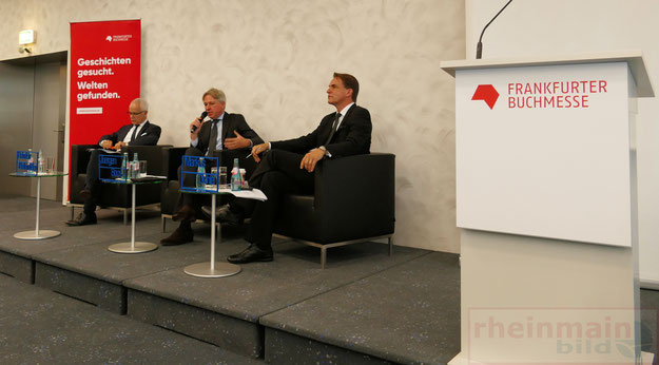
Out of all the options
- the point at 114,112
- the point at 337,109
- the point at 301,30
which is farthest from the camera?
the point at 114,112

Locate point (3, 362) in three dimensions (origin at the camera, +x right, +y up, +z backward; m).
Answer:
(-1.32, -0.73, -1.98)

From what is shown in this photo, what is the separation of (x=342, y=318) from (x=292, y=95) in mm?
2680

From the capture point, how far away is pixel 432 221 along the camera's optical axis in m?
3.69

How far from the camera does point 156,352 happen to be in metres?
2.11

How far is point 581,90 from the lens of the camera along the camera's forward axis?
1.43m

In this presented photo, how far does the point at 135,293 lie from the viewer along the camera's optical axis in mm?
2586

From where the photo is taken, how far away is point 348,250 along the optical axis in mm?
3561

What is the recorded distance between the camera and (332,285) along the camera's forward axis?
2645 mm

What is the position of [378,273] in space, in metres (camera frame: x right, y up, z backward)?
(0.29, -0.55, -2.92)

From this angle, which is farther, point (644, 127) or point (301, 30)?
point (301, 30)

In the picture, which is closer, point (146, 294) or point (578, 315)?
point (578, 315)

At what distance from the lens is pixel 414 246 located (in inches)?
149

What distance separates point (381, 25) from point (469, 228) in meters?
2.62

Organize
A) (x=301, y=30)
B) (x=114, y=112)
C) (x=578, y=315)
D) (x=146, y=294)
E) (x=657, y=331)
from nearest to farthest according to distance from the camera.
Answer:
(x=578, y=315), (x=657, y=331), (x=146, y=294), (x=301, y=30), (x=114, y=112)

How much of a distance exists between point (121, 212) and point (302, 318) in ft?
12.4

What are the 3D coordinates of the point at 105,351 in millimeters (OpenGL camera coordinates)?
(-959, -726, -2096)

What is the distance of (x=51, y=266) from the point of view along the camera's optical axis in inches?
120

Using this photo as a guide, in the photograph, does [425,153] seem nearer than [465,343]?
No

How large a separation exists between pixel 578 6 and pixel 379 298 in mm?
2055

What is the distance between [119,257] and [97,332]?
35.3 inches

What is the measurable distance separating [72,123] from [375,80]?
3672 mm

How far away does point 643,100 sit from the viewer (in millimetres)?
2746
